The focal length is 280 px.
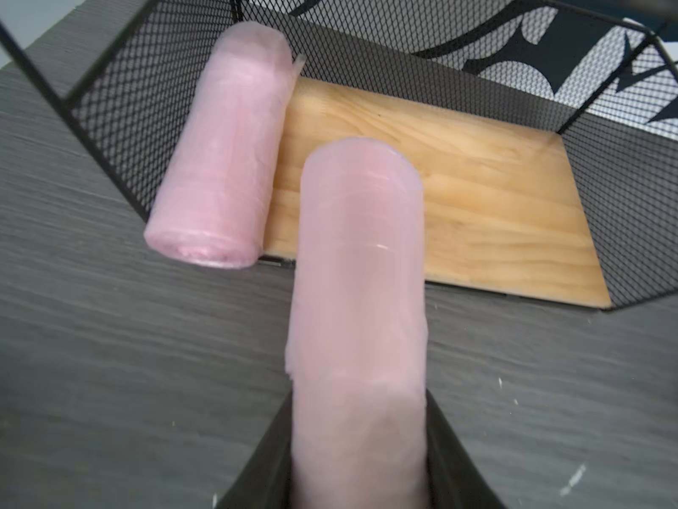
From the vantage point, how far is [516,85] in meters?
0.32

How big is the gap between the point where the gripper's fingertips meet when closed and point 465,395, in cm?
9.8

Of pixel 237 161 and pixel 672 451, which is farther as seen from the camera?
pixel 672 451

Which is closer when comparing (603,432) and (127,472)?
(127,472)

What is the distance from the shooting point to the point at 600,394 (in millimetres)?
171

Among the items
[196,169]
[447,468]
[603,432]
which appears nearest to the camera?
[447,468]

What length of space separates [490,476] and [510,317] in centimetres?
8.6

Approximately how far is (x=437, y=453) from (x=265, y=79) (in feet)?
0.59

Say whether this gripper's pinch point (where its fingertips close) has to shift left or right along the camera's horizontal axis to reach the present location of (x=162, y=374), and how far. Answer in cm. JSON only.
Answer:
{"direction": "left", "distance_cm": 9.3}

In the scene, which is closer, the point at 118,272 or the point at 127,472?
the point at 127,472

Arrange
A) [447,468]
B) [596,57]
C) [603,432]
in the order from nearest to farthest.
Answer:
[447,468] < [603,432] < [596,57]

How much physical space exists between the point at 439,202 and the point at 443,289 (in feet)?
0.19

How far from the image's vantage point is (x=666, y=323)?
0.20m

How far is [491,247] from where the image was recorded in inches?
7.45

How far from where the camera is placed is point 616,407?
0.17 meters

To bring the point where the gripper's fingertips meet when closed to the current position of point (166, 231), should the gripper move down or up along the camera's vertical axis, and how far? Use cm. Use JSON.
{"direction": "up", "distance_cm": 5.7}

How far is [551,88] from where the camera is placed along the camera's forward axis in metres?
0.32

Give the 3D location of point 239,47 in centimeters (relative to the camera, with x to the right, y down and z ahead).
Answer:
(-5.6, -10.9, 15.9)

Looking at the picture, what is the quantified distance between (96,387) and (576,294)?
28.0 centimetres

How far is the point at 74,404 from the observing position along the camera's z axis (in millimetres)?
140

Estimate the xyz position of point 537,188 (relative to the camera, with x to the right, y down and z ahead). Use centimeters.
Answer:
(15.8, -4.9, 21.5)

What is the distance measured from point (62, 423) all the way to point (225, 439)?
71 millimetres

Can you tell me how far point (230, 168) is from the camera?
0.14 metres

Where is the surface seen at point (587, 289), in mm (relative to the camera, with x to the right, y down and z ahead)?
(170, 22, 186)

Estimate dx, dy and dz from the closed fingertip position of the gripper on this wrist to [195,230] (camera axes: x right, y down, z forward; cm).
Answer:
(-6.7, -5.7, 3.0)

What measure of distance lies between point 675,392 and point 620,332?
44mm

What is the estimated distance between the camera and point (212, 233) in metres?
0.13
